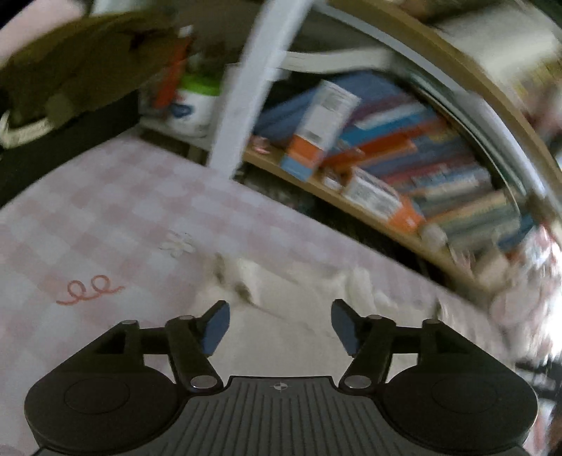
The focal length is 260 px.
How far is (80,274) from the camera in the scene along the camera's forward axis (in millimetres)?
173

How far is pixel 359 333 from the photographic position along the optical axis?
9.7 centimetres

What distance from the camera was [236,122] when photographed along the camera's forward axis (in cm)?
31.8

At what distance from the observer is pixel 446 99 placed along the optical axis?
0.937ft

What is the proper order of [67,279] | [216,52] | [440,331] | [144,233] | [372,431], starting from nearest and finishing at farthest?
[372,431] < [440,331] < [67,279] < [144,233] < [216,52]

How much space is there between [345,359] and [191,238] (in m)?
0.197

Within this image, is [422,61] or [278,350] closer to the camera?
[278,350]

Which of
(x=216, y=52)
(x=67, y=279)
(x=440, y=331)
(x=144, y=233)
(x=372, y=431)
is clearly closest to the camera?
(x=372, y=431)

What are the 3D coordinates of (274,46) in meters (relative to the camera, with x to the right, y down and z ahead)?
(-0.009, -0.235, 0.251)

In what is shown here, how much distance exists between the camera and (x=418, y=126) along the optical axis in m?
0.352

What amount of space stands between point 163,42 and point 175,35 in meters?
0.025

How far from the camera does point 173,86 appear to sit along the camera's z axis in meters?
0.339

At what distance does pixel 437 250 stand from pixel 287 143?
0.325 m

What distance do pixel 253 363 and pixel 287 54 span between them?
0.357 meters

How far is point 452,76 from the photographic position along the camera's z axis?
0.287 meters

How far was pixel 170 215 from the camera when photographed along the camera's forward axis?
269 millimetres

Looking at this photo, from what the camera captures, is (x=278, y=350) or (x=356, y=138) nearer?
(x=278, y=350)

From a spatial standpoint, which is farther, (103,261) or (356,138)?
(356,138)

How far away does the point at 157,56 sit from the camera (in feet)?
0.841

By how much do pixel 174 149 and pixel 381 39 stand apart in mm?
394

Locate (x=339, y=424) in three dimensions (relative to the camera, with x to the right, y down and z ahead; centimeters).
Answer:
(1.3, 4.0, 4.6)

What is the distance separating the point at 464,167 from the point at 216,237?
0.416 metres

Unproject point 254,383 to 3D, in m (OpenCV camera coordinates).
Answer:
(-0.007, 0.037, 0.061)
